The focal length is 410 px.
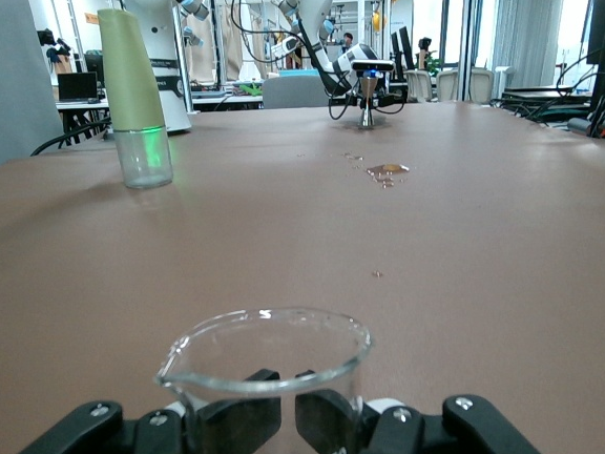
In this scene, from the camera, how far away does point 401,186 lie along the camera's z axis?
54.6 cm

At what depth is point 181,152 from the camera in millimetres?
864

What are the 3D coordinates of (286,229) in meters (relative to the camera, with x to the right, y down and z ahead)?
(-0.016, 0.003, 0.421)

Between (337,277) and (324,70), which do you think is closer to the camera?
(337,277)

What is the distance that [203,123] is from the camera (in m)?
1.35

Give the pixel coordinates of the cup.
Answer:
(269, 378)

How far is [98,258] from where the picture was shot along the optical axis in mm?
378

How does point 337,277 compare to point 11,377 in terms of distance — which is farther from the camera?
point 337,277

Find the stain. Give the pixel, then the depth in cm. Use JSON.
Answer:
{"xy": [387, 169], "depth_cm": 63.8}

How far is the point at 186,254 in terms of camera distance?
37.4 centimetres

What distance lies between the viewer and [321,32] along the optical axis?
3.633ft

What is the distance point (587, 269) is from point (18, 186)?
764 millimetres

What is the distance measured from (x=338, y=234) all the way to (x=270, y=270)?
9.4cm

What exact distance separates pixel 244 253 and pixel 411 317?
0.550 feet

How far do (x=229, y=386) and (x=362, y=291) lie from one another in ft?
0.67

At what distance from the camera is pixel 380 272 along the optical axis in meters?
0.32

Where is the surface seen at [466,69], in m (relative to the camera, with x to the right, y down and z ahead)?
(0.663, -0.633, 1.607)

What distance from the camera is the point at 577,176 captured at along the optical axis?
1.804 feet

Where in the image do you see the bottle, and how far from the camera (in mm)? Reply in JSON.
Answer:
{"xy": [136, 95], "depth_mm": 559}

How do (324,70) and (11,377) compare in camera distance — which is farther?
(324,70)
